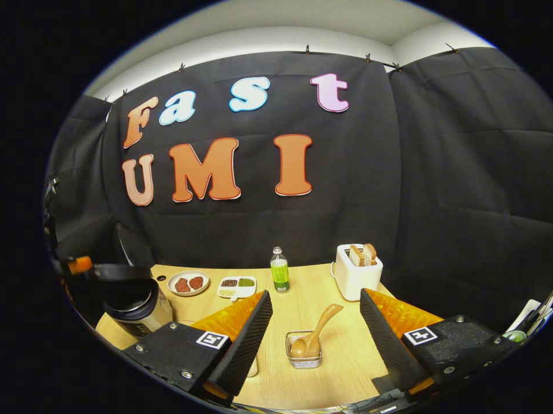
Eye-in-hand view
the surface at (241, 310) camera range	107 millimetres
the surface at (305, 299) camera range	566 millimetres
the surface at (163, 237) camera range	906 millimetres
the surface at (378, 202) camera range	847 millimetres
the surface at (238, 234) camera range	894 millimetres
